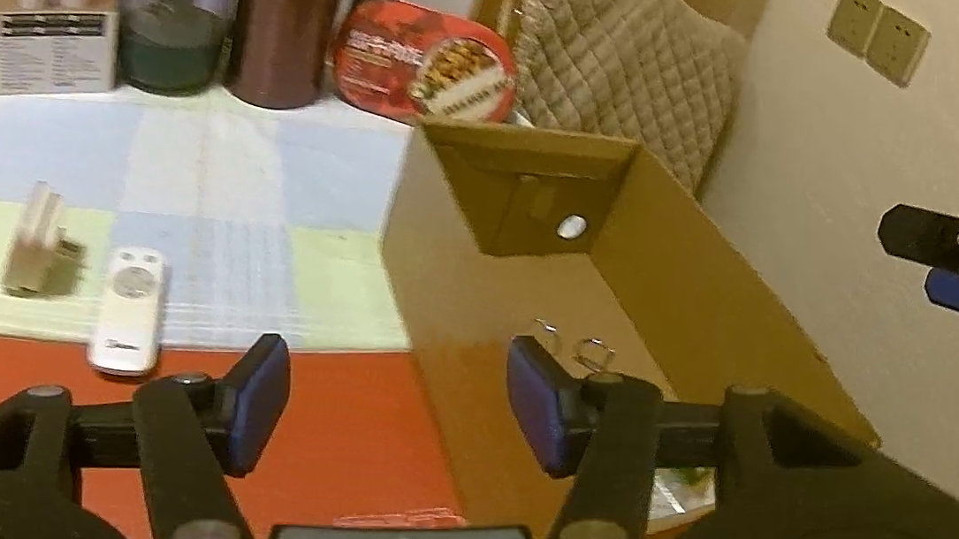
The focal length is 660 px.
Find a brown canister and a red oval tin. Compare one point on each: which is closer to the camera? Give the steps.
Brown canister: at (289, 11), depth ≈ 65.6 cm
Red oval tin: at (426, 60), depth ≈ 72.2 cm
Depths: 65.6 < 72.2
Closer to the camera: brown canister
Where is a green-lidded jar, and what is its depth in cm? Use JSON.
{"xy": [175, 17], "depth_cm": 62.9}
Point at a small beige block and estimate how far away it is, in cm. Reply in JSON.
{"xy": [38, 249], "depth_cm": 38.7}
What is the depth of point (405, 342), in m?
0.48
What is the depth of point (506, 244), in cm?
57.7
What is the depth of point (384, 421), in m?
0.41
